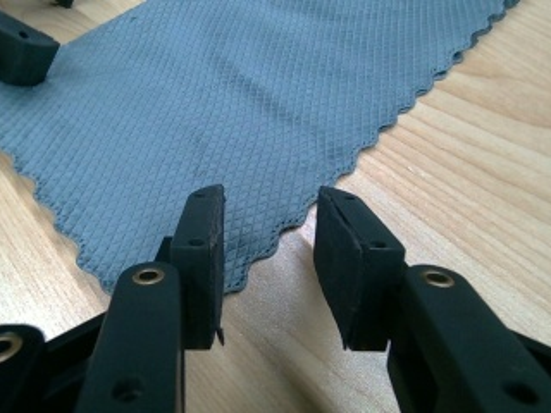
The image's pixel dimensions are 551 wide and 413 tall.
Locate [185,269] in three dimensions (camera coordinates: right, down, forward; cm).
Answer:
(-1.7, 1.2, 6.9)

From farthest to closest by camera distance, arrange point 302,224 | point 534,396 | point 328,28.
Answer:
point 328,28 > point 302,224 > point 534,396

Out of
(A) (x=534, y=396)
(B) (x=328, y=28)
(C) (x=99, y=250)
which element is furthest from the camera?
(B) (x=328, y=28)

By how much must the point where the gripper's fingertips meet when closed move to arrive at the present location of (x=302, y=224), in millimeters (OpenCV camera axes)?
(10, -1, 5)

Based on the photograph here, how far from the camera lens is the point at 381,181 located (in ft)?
0.421

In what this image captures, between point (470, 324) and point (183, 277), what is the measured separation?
47mm

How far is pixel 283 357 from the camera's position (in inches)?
3.84

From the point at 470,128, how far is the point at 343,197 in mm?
81

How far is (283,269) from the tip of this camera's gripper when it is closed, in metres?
0.013

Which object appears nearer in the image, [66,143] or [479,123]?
[66,143]

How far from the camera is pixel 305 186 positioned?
124 millimetres

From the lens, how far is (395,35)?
16.9 centimetres

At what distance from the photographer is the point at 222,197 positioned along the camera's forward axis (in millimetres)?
94

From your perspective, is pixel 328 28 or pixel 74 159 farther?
pixel 328 28

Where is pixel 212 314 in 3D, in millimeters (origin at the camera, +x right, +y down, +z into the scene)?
(-12, 21, 71)

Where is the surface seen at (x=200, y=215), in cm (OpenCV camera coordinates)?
(-1.6, 0.2, 8.0)

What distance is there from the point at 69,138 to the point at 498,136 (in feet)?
0.502

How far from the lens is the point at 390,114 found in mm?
143

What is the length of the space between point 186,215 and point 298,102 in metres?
0.080

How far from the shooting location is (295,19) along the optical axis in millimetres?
169

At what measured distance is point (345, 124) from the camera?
0.455 feet

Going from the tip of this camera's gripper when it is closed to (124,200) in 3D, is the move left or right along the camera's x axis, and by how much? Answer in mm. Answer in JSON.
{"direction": "left", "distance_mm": 41}

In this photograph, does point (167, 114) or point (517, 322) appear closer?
point (517, 322)

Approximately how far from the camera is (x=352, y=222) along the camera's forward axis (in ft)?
0.258

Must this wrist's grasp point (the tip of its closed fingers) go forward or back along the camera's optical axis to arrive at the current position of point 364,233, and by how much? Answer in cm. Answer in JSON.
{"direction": "back", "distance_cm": 3.8}

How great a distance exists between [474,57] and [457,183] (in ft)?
0.226

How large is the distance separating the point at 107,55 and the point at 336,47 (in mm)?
96
